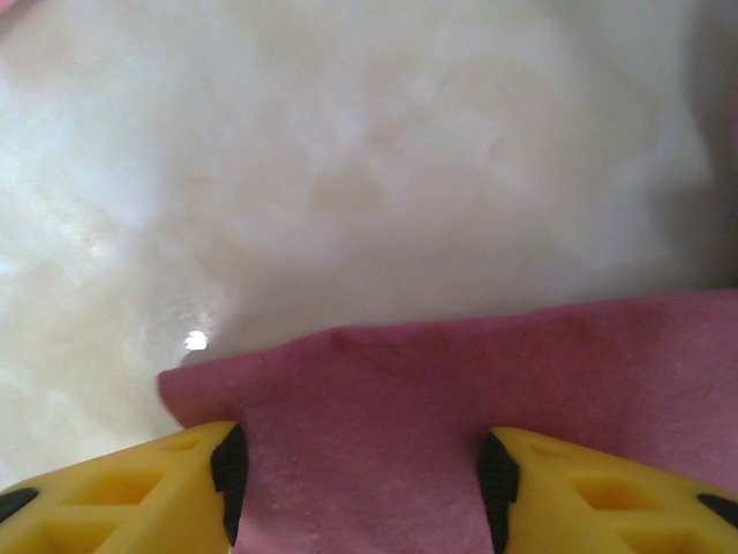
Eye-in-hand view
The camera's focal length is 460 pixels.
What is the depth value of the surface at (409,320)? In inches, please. I'd say 3.6 inches.
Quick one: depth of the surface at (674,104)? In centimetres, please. The depth is 8.1 centimetres.
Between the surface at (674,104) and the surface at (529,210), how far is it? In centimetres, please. The distance is about 3.1 centimetres.
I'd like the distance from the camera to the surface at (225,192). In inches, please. It's about 3.5 inches away.
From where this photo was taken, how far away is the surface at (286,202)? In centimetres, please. I'd say 8.9 centimetres.
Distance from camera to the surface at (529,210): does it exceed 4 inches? No.
